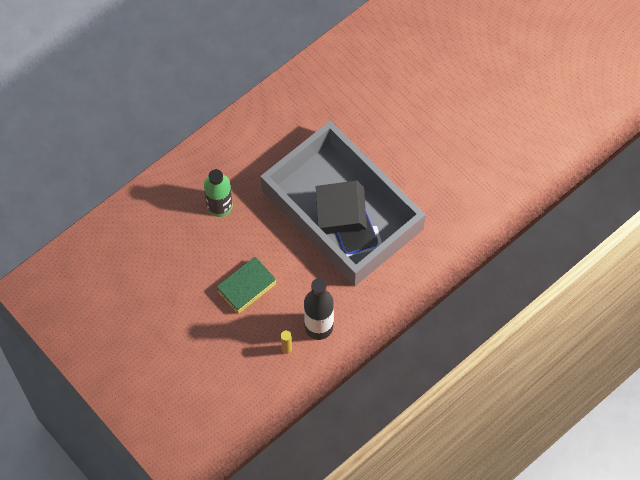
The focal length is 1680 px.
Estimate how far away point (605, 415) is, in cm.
435.5
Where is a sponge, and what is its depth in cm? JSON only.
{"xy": [246, 285], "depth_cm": 352.0}
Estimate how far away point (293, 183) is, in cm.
364.3
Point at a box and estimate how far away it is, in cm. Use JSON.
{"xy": [341, 207], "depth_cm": 353.2}
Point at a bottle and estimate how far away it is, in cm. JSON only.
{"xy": [318, 311], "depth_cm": 336.5}
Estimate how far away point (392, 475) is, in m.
3.09
